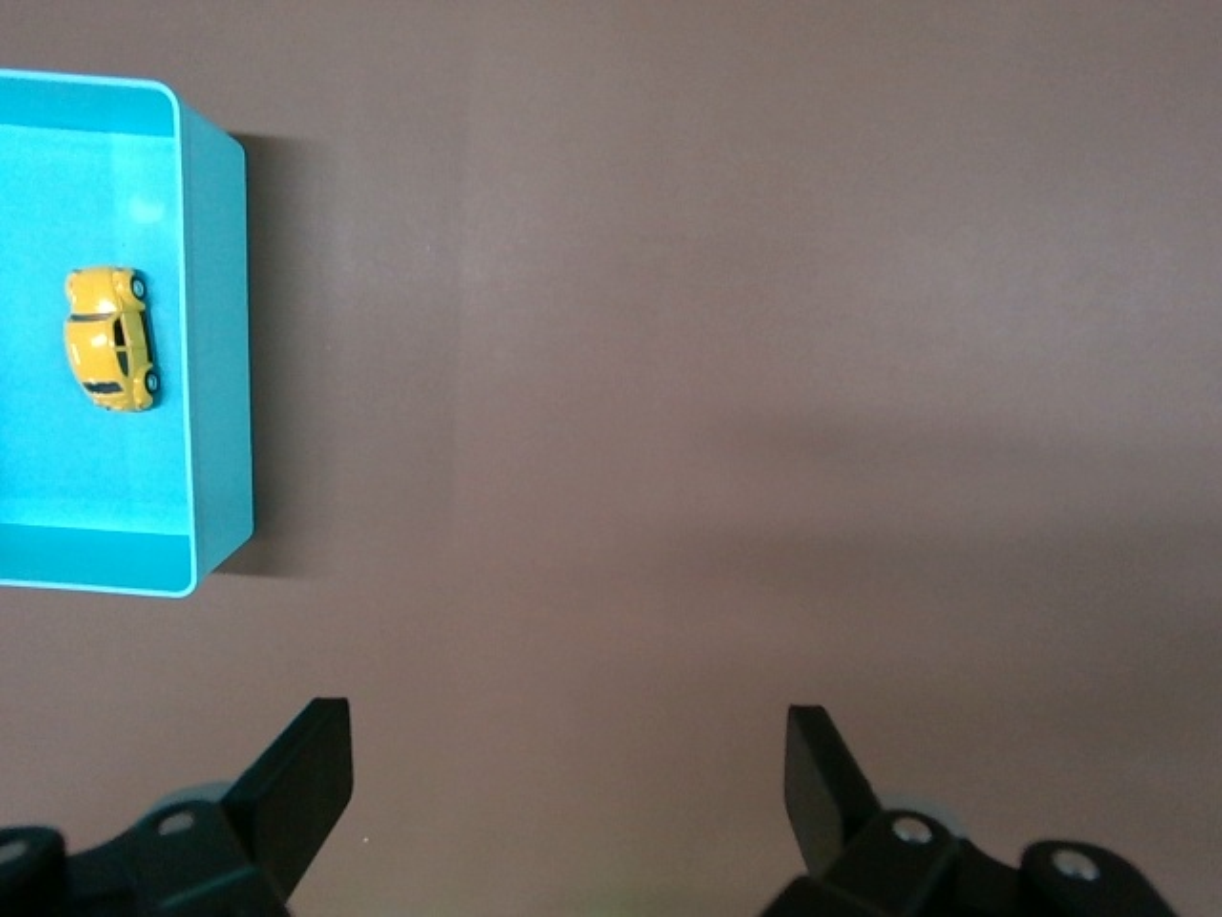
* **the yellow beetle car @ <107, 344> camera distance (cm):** 52.2
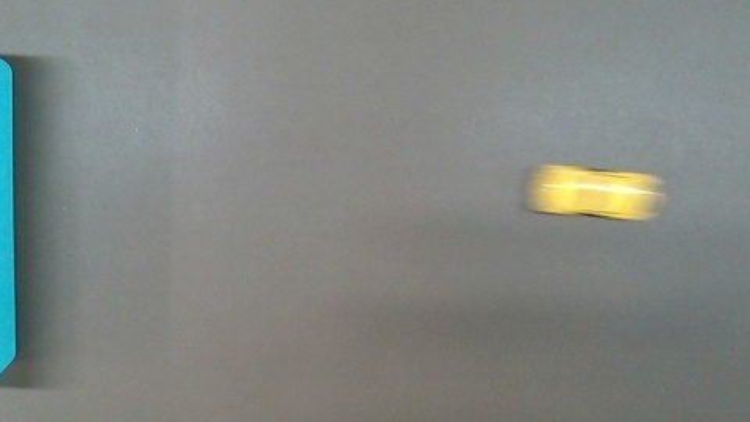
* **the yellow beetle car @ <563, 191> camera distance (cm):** 59.6
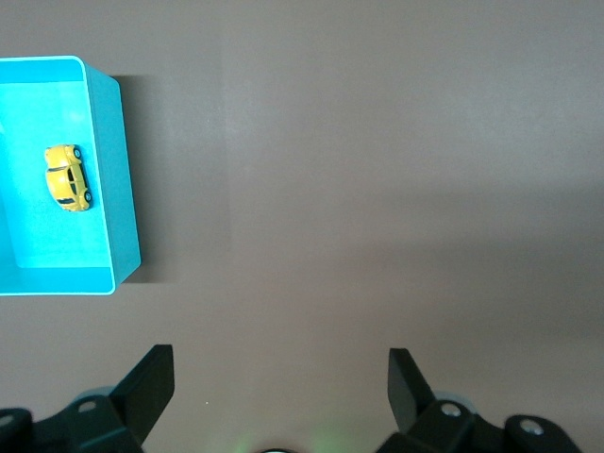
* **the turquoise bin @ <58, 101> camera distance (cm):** 56.7
